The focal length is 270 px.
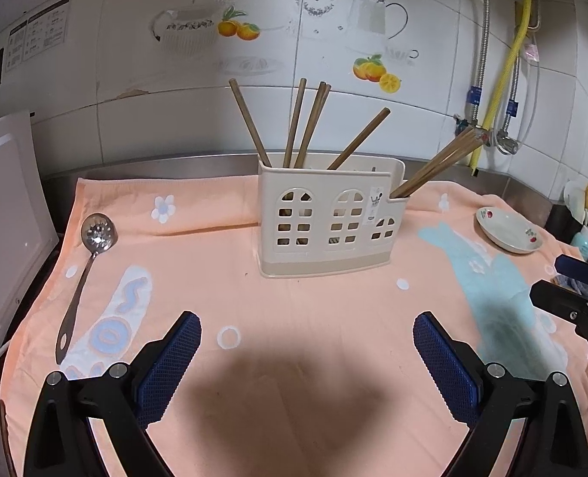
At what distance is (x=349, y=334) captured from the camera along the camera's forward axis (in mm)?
265

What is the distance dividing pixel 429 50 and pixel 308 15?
0.244m

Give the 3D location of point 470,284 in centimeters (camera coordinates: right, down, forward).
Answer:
(27.1, 7.2, 34.0)

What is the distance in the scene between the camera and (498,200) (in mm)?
531

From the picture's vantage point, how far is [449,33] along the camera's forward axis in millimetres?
341

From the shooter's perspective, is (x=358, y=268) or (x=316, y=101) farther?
(x=358, y=268)

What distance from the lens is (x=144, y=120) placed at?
1.131ft

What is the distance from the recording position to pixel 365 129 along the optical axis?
23.5cm

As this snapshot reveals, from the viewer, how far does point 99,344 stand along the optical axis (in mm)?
214

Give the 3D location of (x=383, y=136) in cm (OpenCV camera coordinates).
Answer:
(16.6, -19.4, 45.3)

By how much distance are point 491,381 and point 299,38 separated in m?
0.453

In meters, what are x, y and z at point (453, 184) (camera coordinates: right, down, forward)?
(0.357, -0.123, 0.509)

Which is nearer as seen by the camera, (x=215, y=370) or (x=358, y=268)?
(x=215, y=370)

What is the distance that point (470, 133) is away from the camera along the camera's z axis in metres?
0.248

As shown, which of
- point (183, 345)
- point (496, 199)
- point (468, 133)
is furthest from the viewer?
point (496, 199)

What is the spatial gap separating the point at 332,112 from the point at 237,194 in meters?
0.211

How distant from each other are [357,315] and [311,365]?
3.46 inches

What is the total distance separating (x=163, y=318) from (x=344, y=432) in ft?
0.713

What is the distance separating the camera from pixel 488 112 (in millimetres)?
437

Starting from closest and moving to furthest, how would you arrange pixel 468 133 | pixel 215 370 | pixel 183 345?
pixel 183 345
pixel 215 370
pixel 468 133

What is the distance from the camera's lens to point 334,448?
16.0 cm

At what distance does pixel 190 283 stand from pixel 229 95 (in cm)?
28.3

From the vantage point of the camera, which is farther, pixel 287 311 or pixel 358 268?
pixel 358 268
